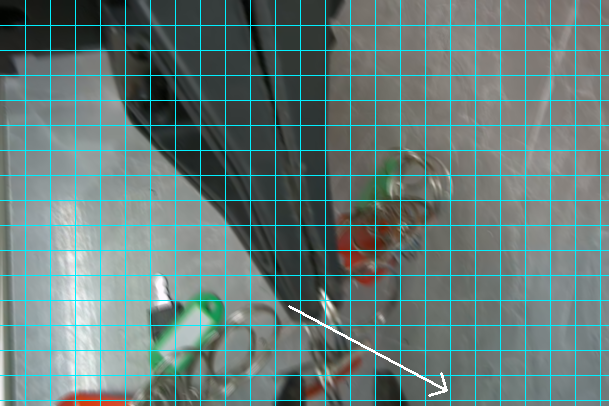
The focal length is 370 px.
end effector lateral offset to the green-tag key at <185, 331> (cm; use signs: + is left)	8.9
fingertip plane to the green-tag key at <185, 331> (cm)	9.8
